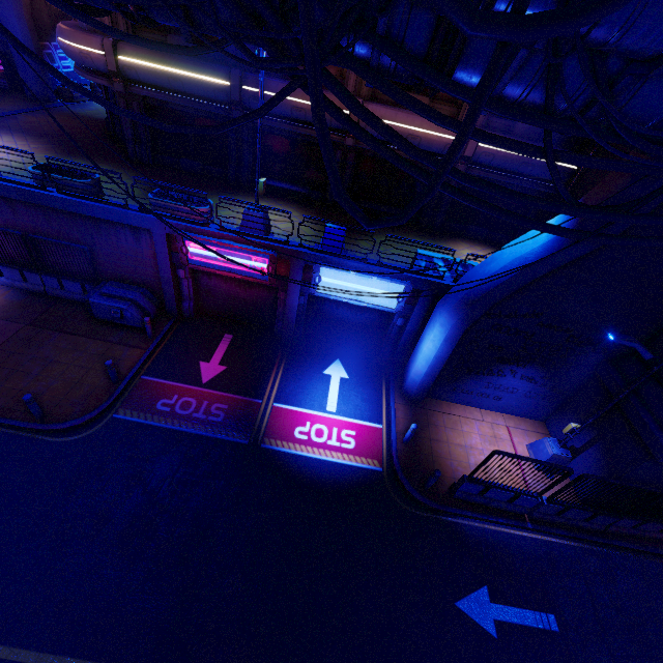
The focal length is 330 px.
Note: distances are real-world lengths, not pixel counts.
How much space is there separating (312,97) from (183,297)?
48.3 feet

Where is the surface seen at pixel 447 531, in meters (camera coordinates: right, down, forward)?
(3.67, 6.36, 10.52)

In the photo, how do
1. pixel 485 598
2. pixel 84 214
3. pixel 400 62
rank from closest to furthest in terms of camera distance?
pixel 400 62 < pixel 485 598 < pixel 84 214

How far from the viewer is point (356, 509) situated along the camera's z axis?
10531mm

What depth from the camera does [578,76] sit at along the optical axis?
4918 millimetres

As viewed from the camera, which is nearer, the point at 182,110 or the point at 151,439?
the point at 151,439

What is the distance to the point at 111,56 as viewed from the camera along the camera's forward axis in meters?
13.3

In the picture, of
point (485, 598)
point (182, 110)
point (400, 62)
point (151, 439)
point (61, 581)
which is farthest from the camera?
point (182, 110)

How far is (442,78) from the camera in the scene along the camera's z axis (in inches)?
193

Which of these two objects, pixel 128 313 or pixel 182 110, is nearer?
pixel 128 313

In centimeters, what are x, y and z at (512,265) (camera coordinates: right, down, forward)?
(541, -197, 992)

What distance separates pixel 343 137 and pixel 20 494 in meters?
16.9

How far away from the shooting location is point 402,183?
16.5 metres

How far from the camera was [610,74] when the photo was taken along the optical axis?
4836 millimetres

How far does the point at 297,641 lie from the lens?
26.2ft

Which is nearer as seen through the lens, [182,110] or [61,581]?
[61,581]

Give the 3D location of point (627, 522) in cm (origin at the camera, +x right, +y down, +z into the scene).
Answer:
(968, 626, 1085)

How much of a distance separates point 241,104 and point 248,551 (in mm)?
16473

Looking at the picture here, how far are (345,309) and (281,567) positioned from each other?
966cm

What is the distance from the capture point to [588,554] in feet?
35.5

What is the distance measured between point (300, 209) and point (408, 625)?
15771 millimetres

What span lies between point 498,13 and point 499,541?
13.1 meters

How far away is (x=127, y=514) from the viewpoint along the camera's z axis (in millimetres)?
9281
